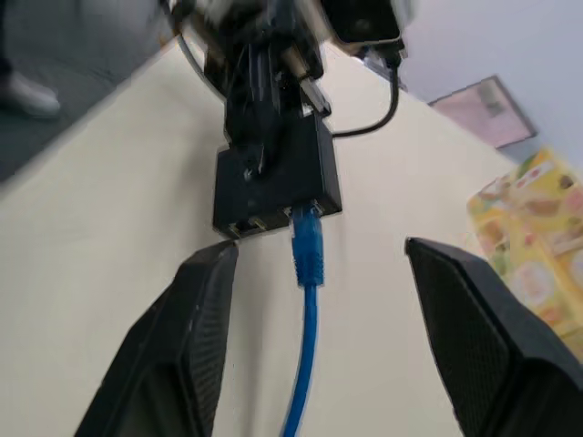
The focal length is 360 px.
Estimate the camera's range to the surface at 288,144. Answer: Somewhere near 166 mm.
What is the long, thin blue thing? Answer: a cable
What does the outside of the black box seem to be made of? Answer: It seems to be made of hard plastic or metal.
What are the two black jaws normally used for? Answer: gripping objects
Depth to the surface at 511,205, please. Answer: It's about 444 mm away.
